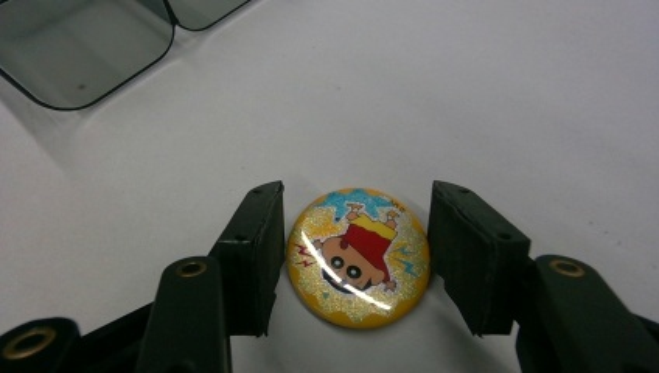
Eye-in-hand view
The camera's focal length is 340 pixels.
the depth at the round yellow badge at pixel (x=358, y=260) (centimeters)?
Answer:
10.1 centimeters
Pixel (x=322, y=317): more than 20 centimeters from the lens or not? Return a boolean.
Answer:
false
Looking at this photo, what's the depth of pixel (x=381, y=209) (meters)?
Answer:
0.109 meters
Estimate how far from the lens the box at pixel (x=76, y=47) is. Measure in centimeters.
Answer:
15.1 centimeters
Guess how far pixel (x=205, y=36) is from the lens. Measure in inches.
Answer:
6.1 inches
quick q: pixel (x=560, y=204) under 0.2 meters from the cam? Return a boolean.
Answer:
true
